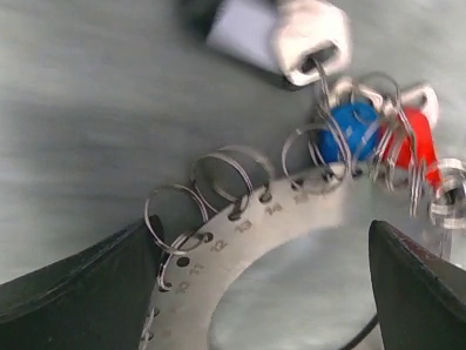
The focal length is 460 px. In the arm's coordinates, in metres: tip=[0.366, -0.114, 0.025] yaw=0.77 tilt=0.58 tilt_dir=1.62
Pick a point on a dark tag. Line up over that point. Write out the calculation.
Dark tag: at (241, 17)
Going straight down, the gripper lands at: (250, 211)
Offset right in the picture ≈ -0.002 m
Offset up in the picture ≈ 0.064 m
Picture right, in the arm's axes = (cos(yaw), sin(yaw)) = (cos(0.77), sin(0.77)) = (0.718, 0.696)
Picture up, in the arm's axes = (-sin(yaw), cos(yaw)) = (-0.696, 0.718)
Move = offset right × picture right + offset up × picture up = -0.002 × (0.718, 0.696) + 0.064 × (-0.696, 0.718) = (-0.046, 0.045) m
Target = tip + move = (0.366, -0.114) + (-0.046, 0.045) = (0.320, -0.069) m
Distance to move = √((-0.046)² + 0.045²) = 0.064 m
Lined up before moving (within 0.02 m)? 0.064 ≥ 0.02, so no
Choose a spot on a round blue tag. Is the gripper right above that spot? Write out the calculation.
Round blue tag: at (352, 128)
Going straight down, the gripper lands at: (250, 211)
Offset right in the picture ≈ 0.036 m
Offset up in the picture ≈ 0.027 m
Picture right, in the arm's axes = (cos(yaw), sin(yaw)) = (cos(0.77), sin(0.77)) = (0.718, 0.696)
Picture up, in the arm's axes = (-sin(yaw), cos(yaw)) = (-0.696, 0.718)
Move = offset right × picture right + offset up × picture up = 0.036 × (0.718, 0.696) + 0.027 × (-0.696, 0.718) = (0.007, 0.044) m
Target = tip + move = (0.366, -0.114) + (0.007, 0.044) = (0.373, -0.070) m
Distance to move = √(0.007² + 0.044²) = 0.045 m
Lined up (within 0.02 m)? 0.045 ≥ 0.02, so no
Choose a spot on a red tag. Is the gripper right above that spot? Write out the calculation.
Red tag: at (419, 140)
Going straight down, the gripper lands at: (250, 211)
Offset right in the picture ≈ 0.065 m
Offset up in the picture ≈ 0.018 m
Picture right, in the arm's axes = (cos(yaw), sin(yaw)) = (cos(0.77), sin(0.77)) = (0.718, 0.696)
Picture up, in the arm's axes = (-sin(yaw), cos(yaw)) = (-0.696, 0.718)
Move = offset right × picture right + offset up × picture up = 0.065 × (0.718, 0.696) + 0.018 × (-0.696, 0.718) = (0.034, 0.058) m
Target = tip + move = (0.366, -0.114) + (0.034, 0.058) = (0.400, -0.056) m
Distance to move = √(0.034² + 0.058²) = 0.067 m
Lined up (within 0.02 m)? 0.067 ≥ 0.02, so no
